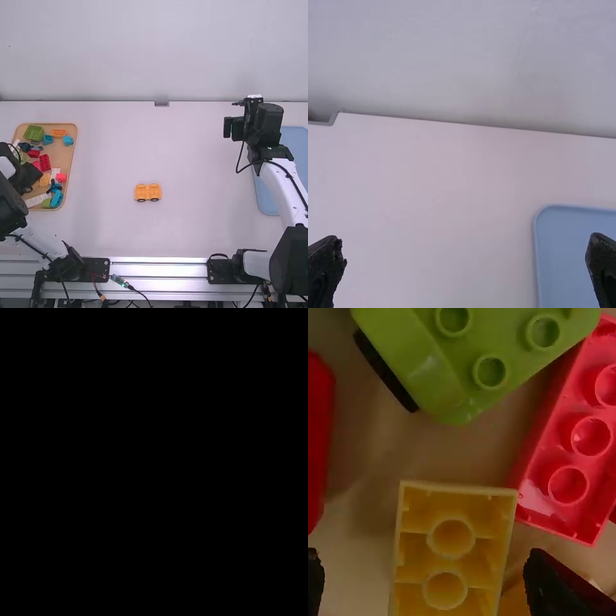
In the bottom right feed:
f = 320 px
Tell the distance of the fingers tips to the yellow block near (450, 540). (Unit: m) approx 0.013 m
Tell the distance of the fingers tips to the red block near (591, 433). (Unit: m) approx 0.068 m
